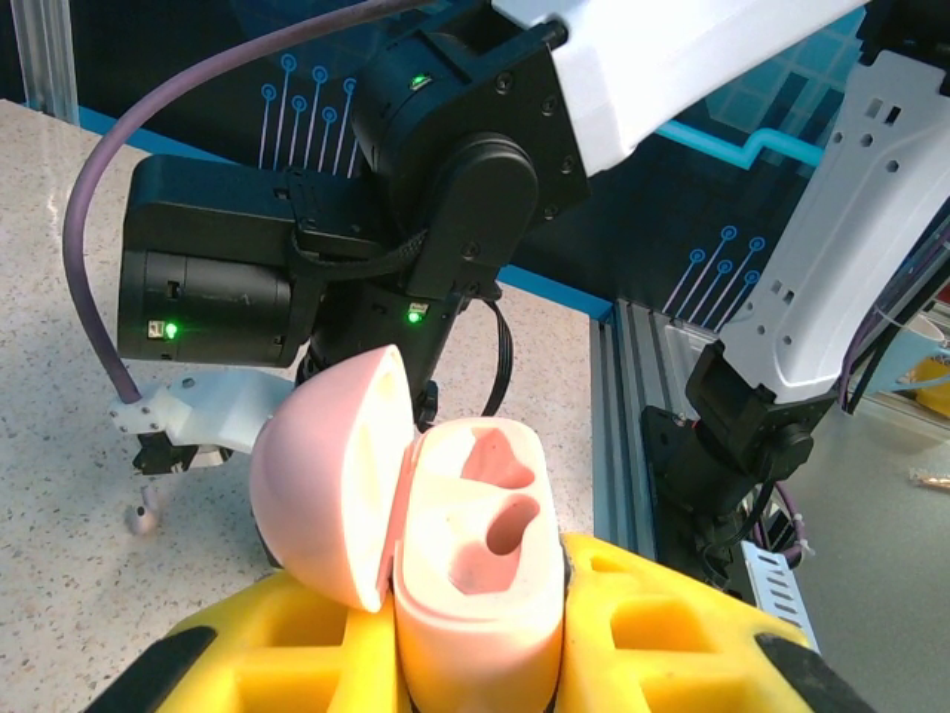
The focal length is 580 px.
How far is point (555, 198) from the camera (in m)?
0.200
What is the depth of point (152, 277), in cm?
18.1
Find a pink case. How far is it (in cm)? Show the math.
Pixel: (358, 501)
Edge pixels: (300, 386), (559, 657)
Size in the image = √((559 − 300)² + (657 − 386)²) = 375 px
Actual size ≈ 4.8 cm
Distance from the camera = focal length × actual size / size in the image = 580 × 4.8 / 375 = 7.4 cm
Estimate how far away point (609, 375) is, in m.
0.609
